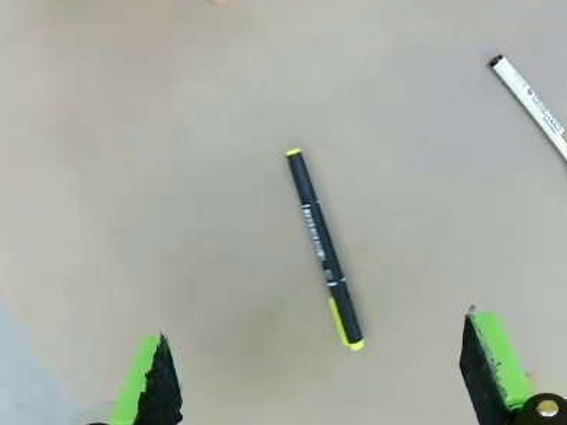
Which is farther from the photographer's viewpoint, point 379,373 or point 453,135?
point 379,373

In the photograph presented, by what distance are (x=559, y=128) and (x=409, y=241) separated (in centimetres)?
12.3

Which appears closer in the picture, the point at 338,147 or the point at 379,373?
the point at 338,147

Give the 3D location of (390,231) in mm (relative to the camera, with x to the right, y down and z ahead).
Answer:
(67, 12, 325)

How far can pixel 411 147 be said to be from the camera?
0.316m

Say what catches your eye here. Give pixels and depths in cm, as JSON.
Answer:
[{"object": "marker", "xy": [553, 137], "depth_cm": 30.6}, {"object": "pen", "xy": [324, 248], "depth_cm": 32.2}]

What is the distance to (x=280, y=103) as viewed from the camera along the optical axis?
1.038 feet

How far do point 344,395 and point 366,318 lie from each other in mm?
58

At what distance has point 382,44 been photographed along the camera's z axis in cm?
30.8

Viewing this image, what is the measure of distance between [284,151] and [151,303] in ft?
0.440

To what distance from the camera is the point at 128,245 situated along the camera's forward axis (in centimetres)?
33.5

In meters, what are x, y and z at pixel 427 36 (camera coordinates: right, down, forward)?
(0.090, -0.108, 0.306)

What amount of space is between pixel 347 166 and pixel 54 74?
20.3 centimetres

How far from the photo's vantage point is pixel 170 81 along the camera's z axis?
0.318 m

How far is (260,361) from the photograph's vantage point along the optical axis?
0.343 meters

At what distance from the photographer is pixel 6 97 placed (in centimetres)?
32.5

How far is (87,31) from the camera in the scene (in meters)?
0.316
